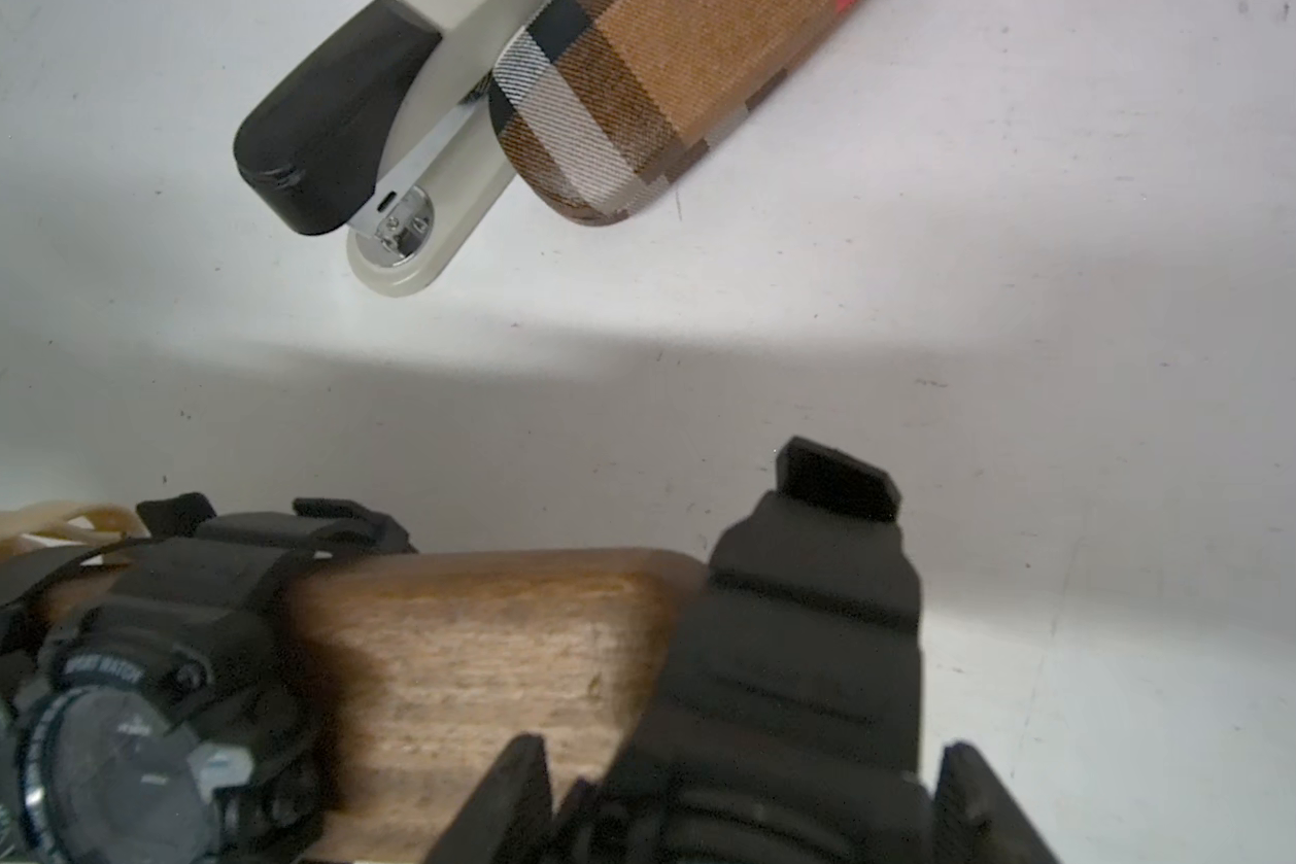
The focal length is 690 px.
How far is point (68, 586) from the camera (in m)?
0.139
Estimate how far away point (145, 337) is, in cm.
25.9
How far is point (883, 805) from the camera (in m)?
0.067
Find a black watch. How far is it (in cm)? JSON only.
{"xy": [168, 732], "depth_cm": 11.1}
